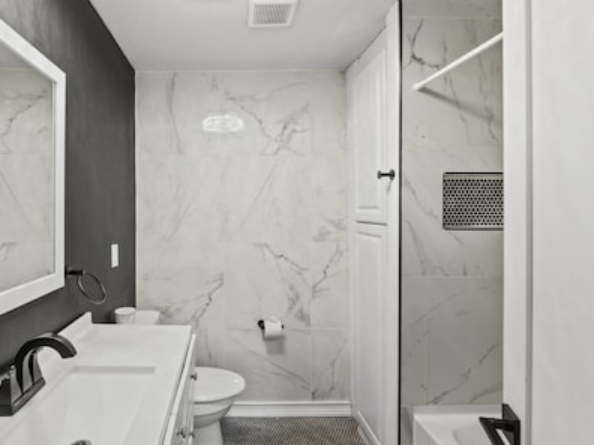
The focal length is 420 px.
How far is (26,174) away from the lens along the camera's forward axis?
48.6 inches

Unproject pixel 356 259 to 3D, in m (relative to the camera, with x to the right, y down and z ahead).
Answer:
(0.36, 0.24, 2.80)

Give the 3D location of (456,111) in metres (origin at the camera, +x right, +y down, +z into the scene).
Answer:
(0.74, -0.53, 2.14)

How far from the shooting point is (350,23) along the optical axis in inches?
89.4

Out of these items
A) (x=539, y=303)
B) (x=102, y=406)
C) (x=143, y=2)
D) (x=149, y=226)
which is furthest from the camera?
(x=149, y=226)

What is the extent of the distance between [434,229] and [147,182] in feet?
5.88

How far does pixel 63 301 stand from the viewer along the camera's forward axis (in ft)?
5.02

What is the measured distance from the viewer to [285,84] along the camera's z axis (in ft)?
9.46

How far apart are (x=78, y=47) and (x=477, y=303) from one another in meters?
2.17

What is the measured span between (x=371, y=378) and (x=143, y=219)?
174 centimetres

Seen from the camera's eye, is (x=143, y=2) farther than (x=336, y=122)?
No

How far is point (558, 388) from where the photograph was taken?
2.66 ft

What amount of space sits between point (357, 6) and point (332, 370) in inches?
87.3

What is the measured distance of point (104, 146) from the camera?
6.80 feet

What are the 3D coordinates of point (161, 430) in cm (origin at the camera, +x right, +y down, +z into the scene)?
(-32, 49, 97)

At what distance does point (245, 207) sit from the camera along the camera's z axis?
2.85 meters

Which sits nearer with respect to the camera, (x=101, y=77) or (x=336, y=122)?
(x=101, y=77)

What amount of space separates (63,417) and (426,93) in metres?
1.98

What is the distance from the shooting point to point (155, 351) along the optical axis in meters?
1.49

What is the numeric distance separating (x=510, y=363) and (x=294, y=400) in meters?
2.18

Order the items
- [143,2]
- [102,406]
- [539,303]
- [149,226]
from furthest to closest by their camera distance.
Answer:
[149,226], [143,2], [102,406], [539,303]

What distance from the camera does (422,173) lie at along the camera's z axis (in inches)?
83.4
